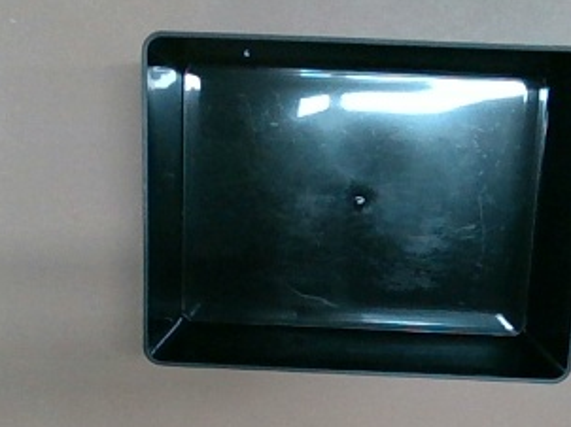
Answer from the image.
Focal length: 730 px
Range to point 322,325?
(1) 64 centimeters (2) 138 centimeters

1

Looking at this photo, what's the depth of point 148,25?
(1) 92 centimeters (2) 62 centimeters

2

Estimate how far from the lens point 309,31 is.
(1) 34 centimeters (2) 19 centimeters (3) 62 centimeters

3

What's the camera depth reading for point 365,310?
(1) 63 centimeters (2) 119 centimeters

1

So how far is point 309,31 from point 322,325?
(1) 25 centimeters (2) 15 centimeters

1

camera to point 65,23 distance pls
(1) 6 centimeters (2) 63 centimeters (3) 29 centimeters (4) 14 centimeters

2

